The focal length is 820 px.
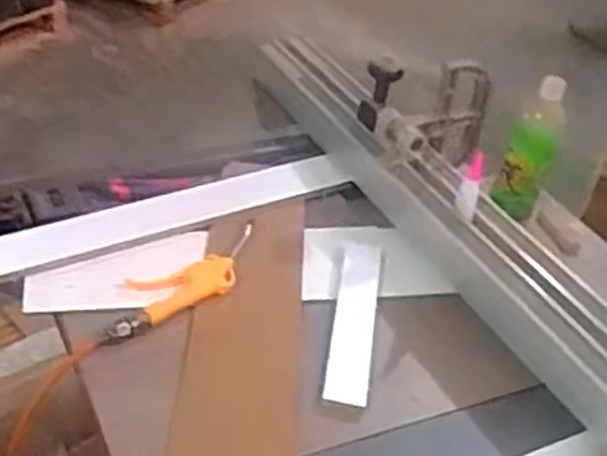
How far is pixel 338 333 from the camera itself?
0.955 metres

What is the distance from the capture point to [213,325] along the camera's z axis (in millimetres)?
935

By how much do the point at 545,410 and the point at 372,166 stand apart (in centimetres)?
41.5

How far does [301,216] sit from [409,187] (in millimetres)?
151

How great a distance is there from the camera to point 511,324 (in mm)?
974

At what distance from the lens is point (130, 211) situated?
41.13 inches

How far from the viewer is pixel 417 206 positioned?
3.605 feet

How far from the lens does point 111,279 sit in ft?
3.213

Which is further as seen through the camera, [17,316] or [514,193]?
[17,316]

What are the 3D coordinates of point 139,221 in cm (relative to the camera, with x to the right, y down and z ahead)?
(-21.5, -0.8, 106.0)

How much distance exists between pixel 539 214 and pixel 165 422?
0.660 metres

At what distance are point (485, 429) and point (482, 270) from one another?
0.230 metres

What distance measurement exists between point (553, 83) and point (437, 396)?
0.460m

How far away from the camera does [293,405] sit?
0.845 metres

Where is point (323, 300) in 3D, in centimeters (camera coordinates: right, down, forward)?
(2.4, 9.0, 100.2)

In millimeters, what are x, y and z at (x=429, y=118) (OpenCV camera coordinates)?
(168, -146, 1110)

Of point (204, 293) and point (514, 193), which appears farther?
point (514, 193)

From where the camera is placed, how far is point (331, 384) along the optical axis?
87.7 cm

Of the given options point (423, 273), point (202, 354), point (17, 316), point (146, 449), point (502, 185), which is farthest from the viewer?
point (17, 316)

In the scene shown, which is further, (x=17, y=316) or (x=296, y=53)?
(x=17, y=316)

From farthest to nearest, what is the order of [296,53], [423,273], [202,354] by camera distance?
[296,53], [423,273], [202,354]

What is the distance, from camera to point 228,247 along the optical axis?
1.049 m

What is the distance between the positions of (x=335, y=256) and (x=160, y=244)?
0.757ft
